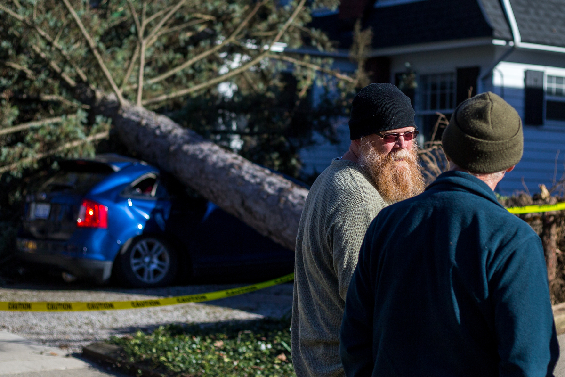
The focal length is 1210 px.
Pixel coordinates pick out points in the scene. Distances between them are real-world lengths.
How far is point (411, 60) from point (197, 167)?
15.3 meters

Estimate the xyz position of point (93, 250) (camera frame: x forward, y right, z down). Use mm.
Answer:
(14203, -2210, 725)

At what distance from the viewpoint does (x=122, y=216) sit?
48.1ft

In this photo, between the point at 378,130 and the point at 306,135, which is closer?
the point at 378,130

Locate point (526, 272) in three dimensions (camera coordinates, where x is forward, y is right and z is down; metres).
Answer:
(3.00, 0.60, 0.21)

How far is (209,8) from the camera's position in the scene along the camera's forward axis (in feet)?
70.5

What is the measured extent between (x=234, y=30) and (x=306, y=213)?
16.9 m

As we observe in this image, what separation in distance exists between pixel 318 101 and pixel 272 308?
17709 mm

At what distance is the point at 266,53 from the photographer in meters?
20.9

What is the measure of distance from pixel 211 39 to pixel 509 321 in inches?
799

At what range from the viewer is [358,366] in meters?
3.64

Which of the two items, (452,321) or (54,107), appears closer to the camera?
(452,321)

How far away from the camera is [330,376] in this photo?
4289 millimetres

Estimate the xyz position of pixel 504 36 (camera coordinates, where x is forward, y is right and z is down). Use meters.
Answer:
(24.53, 4.50, -3.07)

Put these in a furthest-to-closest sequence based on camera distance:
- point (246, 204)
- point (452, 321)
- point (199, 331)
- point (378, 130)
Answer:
point (246, 204), point (199, 331), point (378, 130), point (452, 321)

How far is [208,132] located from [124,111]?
1.91 m

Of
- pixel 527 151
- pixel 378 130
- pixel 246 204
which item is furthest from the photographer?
pixel 527 151

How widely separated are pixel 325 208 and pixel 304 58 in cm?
1869

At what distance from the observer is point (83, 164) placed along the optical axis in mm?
15281

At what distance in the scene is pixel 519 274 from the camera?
9.82 feet

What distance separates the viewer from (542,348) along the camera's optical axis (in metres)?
2.97

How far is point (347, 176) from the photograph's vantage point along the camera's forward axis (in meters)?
4.36

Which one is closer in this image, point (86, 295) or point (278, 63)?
point (86, 295)
